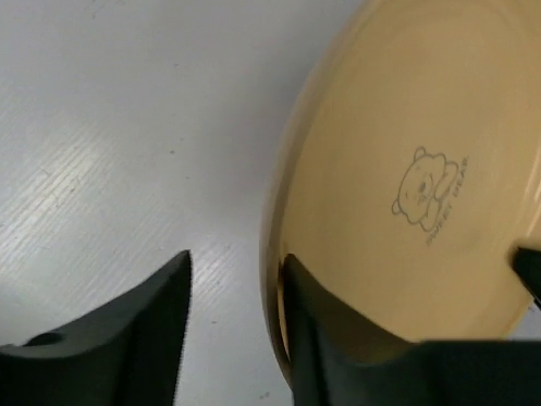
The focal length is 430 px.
Operator: Could you tell me how far apart point (x=335, y=101) and point (x=320, y=200) really are in millimetres? Answer in JSON.
Robot: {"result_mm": 34}
Operator: Point (x=417, y=7): less than 300 millimeters from camera? Answer in JSON.
Robot: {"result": true}
Operator: Tell me if point (x=308, y=310) is farther away than point (x=320, y=200). Answer in JSON.
Robot: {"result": false}
Operator: How distant is point (x=56, y=253) from point (x=127, y=299) in millimetres? Answer in JSON.
Robot: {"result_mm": 243}
